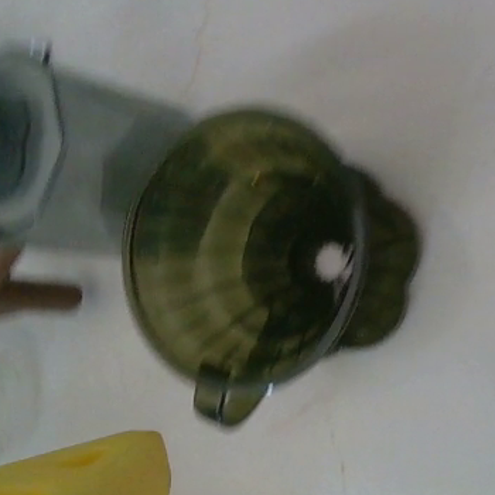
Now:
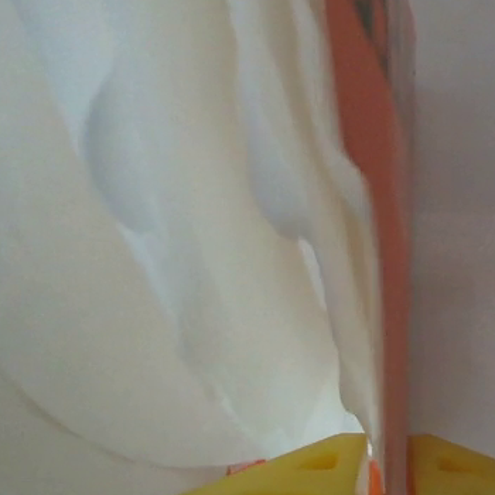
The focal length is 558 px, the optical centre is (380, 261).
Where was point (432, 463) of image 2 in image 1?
on the gripper
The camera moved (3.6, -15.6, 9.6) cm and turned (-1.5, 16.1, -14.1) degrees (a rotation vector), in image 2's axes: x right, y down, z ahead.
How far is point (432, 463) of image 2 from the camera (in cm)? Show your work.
Match in image 1: it moves with the camera, so can't triangulate
Depth by eye ≈ 7.8 cm
